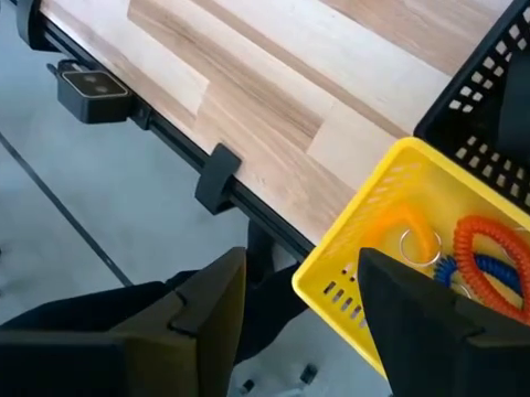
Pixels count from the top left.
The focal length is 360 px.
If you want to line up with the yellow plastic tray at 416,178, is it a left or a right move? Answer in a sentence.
The yellow plastic tray at 416,178 is positioned to the gripper's right.

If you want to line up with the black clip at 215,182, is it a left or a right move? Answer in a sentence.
The black clip at 215,182 is positioned to the gripper's left.

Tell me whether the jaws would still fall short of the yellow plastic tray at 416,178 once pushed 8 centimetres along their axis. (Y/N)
Y

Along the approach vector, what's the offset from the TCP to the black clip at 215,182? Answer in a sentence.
The forward distance from the fingertips along the tool axis to the black clip at 215,182 is 18.9 centimetres.

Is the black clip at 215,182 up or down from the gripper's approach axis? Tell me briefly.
Shift down.

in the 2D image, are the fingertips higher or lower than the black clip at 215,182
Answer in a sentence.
The fingertips are lower in the 2D image.

